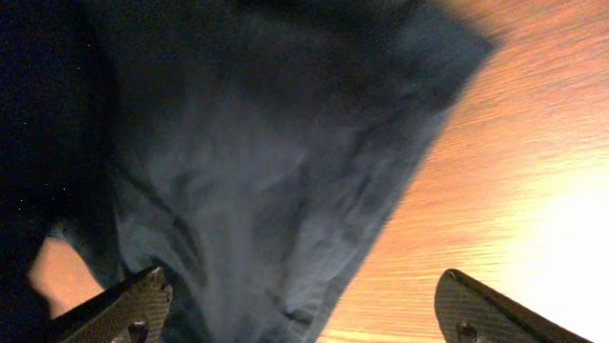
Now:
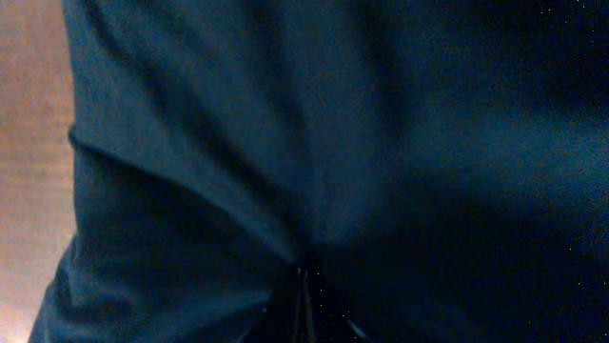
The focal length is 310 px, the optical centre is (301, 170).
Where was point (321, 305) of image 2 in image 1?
on the gripper
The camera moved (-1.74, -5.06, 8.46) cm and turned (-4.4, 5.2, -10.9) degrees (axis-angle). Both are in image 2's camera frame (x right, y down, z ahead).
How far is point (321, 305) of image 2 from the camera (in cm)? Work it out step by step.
Same point in image 1: it moves with the camera, so can't triangulate
Estimated depth ~ 6.8 cm
